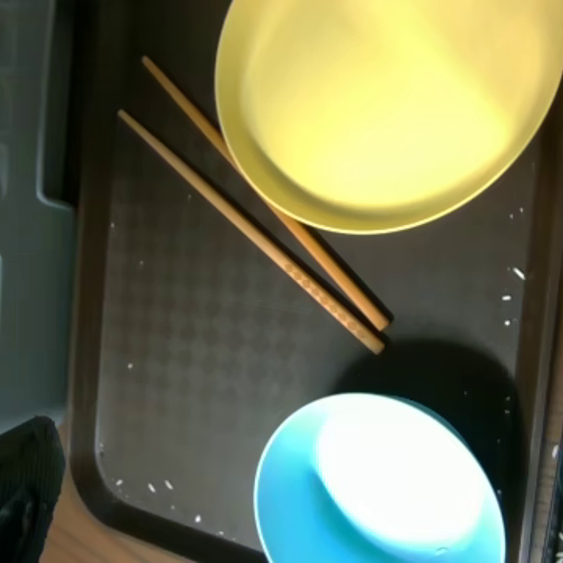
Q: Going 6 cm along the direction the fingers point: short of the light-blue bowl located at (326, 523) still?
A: Yes.
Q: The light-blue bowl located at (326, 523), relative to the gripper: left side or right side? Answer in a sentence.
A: In the photo, the light-blue bowl located at (326, 523) is found to the right of the gripper.
